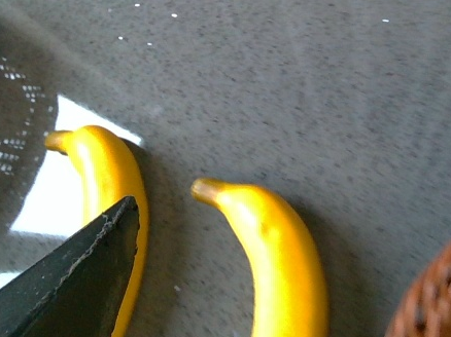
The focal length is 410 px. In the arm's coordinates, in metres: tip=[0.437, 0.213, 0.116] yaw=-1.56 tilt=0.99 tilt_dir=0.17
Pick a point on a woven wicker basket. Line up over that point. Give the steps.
Woven wicker basket: at (450, 319)
Spot straight below the gripper: (349, 270)
Gap right in the picture ≈ 0.043 m
Gap up in the picture ≈ -0.024 m
Picture right, in the arm's axes = (cos(yaw), sin(yaw)) = (cos(-1.56), sin(-1.56)) = (0.011, -1.000)
Picture up, in the arm's axes = (-sin(yaw), cos(yaw)) = (1.000, 0.011)
Move = gap right × picture right + gap up × picture up = 0.043 × (0.011, -1.000) + (-0.024) × (1.000, 0.011) = (-0.024, -0.043) m
Target = tip + move = (0.437, 0.213) + (-0.024, -0.043) = (0.413, 0.170) m
Distance to move = √((-0.024)² + (-0.043)²) = 0.049 m
Lined up before the move (within 0.02 m)? 0.049 ≥ 0.02, so no
